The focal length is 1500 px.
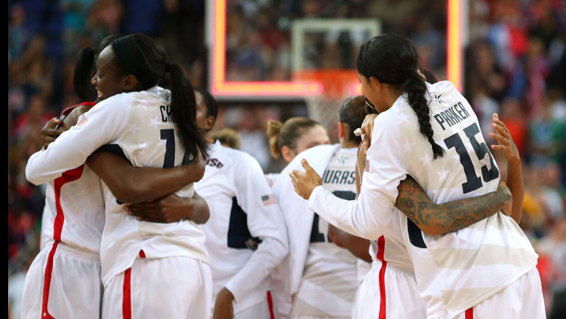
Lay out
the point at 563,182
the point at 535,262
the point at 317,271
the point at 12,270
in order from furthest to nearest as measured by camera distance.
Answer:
the point at 563,182
the point at 12,270
the point at 317,271
the point at 535,262

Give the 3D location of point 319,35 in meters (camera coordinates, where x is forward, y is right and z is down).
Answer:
(22.45, 0.54, -1.85)

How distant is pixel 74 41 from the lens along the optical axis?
25.3 metres

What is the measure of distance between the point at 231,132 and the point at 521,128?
13019 millimetres

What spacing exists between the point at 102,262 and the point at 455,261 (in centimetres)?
158

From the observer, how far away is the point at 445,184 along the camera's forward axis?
5.92 m

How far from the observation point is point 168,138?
21.7 feet

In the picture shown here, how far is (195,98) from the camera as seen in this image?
6.76 meters

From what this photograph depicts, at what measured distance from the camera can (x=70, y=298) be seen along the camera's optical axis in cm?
639

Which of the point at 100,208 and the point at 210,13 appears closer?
the point at 100,208

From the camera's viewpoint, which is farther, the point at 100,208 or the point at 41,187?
the point at 41,187

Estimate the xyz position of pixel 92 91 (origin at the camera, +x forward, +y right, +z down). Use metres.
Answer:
(7.48, -0.95, -0.34)

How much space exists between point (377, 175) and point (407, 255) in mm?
684

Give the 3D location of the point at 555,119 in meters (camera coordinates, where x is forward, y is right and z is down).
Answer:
(22.90, 4.16, -0.61)

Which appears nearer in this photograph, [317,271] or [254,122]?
[317,271]

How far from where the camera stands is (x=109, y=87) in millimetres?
6626

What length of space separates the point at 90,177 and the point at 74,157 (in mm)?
385

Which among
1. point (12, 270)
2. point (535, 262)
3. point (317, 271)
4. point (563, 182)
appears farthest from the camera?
point (563, 182)

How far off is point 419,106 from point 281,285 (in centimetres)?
344

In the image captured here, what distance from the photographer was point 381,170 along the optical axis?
19.3 ft

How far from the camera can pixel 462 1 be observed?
2235 centimetres

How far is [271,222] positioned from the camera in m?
8.81

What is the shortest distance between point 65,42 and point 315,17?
15.9 feet
